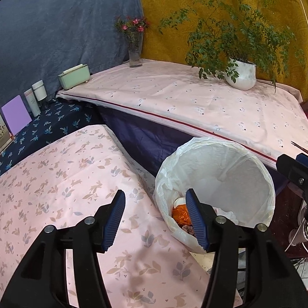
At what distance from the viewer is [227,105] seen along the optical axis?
430 millimetres

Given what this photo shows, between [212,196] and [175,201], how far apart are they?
12.2 centimetres

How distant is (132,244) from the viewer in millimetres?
201

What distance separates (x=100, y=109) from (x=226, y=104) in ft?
2.151

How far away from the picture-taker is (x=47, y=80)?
690 mm

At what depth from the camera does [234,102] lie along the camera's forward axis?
0.446 metres

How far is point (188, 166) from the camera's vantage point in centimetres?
36.6

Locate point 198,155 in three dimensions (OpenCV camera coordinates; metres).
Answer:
(0.112, 0.004, 0.353)

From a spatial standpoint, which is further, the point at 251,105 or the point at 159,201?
the point at 251,105

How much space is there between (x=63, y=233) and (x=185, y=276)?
0.189 m

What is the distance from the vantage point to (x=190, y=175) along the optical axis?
15.56 inches

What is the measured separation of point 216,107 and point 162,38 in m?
0.810

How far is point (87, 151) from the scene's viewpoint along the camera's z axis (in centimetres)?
36.1

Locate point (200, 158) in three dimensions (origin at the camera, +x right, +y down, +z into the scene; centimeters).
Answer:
(12.1, 1.2, 36.1)

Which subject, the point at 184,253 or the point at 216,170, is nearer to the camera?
the point at 184,253

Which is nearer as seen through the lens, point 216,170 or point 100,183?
point 100,183

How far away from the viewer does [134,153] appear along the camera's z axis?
2.842 feet
